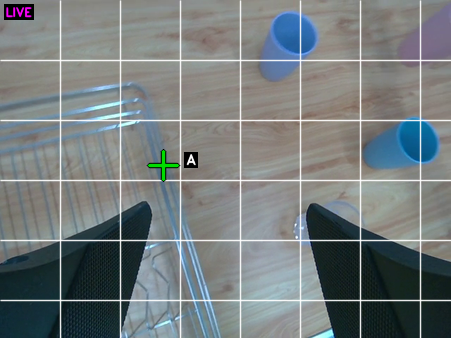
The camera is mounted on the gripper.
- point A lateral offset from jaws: 0.11 m to the left
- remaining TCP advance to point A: 0.22 m
